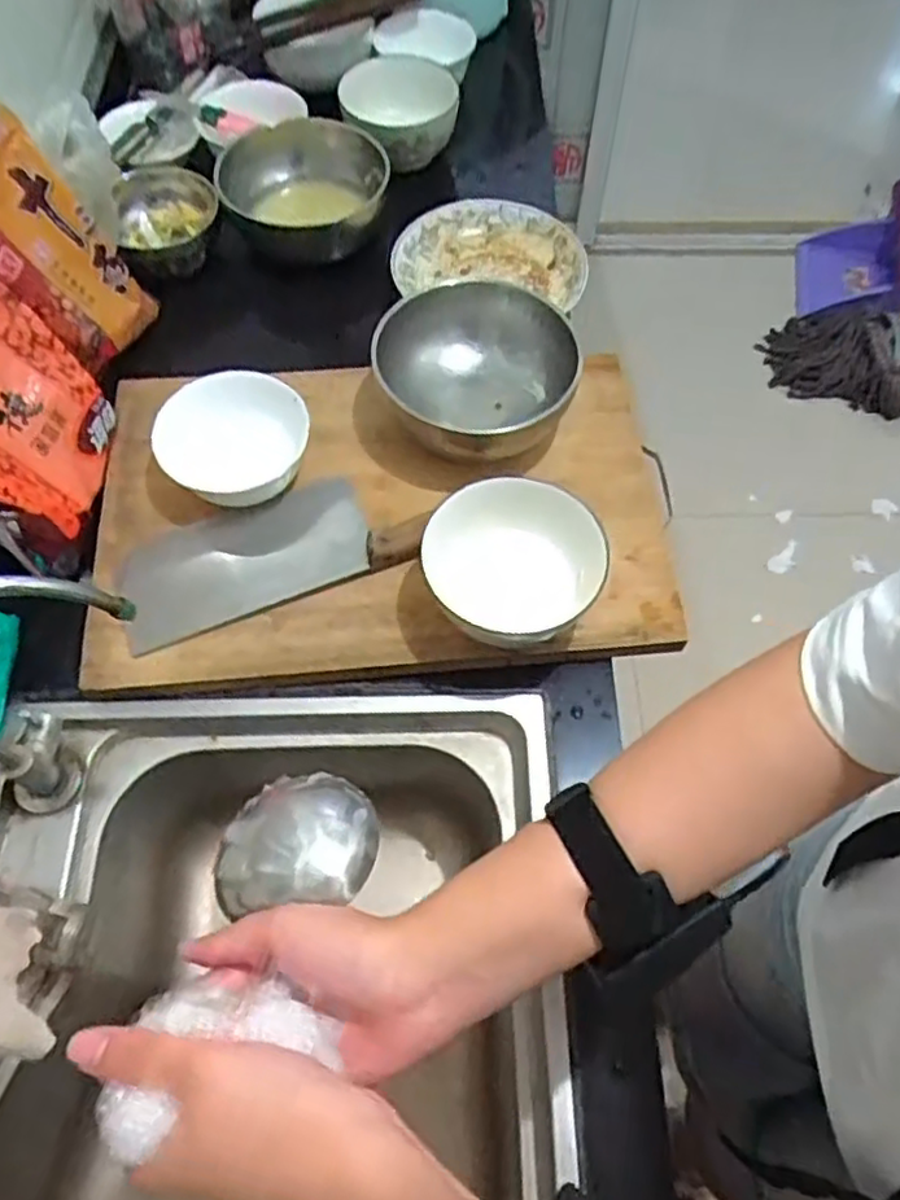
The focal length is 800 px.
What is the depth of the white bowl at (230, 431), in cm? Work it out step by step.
Opposite edges: (150, 437), (309, 437)
True size ~ 13.2 cm
Size in the image = 309 - 150 = 159 px
Depth = focal length * true size / size in the image = 800 * 13.2 / 159 = 66.4 cm
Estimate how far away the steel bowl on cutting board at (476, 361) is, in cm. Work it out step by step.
Opposite edges: (372, 369), (581, 369)
True size ~ 18.0 cm
Size in the image = 581 - 372 = 209 px
Depth = focal length * true size / size in the image = 800 * 18.0 / 209 = 68.9 cm
